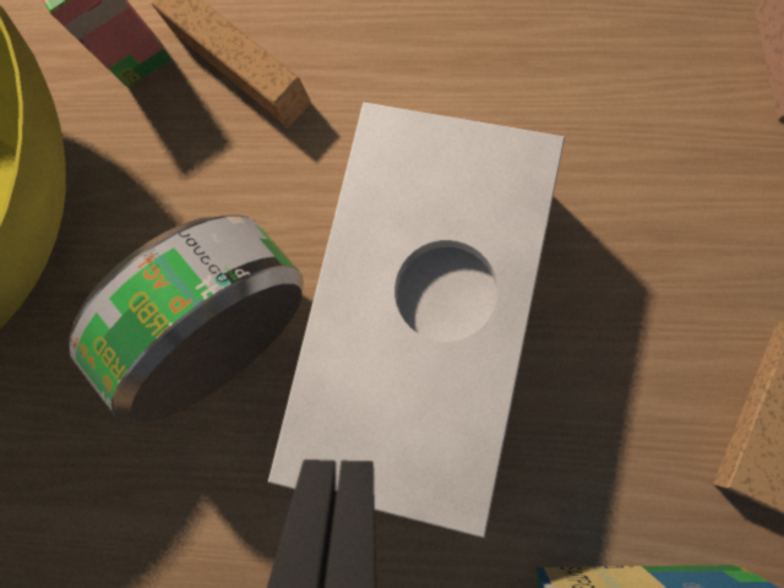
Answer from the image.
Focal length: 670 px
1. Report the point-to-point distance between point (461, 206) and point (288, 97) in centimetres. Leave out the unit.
10
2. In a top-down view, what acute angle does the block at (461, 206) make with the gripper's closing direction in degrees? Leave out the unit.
78
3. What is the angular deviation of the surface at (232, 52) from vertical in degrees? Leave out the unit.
90
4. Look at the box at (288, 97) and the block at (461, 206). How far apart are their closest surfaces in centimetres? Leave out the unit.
4
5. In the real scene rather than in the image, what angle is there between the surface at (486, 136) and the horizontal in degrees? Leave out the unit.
0
